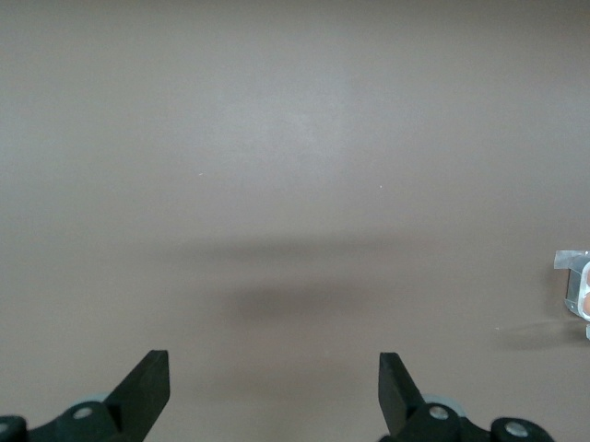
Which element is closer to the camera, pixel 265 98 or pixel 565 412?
pixel 265 98

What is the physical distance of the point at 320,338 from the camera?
22.85 inches

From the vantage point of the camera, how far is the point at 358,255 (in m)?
0.56

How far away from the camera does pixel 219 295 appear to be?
0.57 m

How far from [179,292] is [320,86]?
0.39 metres

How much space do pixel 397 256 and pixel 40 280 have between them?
1.854 feet

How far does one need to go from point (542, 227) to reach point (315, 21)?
47.6 centimetres

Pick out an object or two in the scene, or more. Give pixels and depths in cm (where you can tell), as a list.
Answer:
- box (580, 285)
- table (271, 360): 58.3 cm

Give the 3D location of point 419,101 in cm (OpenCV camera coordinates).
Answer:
(18.4, -18.6, 53.6)

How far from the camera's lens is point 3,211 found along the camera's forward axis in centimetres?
54.1

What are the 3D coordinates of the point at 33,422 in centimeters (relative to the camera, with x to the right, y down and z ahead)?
(-43.4, 32.4, 58.3)

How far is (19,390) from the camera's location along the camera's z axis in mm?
579

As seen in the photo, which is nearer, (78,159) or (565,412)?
(78,159)

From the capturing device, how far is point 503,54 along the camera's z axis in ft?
1.74

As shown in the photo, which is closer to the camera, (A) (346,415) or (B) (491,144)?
(B) (491,144)

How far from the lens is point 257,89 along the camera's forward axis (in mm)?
528

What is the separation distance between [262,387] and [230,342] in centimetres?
9.5

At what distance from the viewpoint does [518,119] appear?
54.3 cm
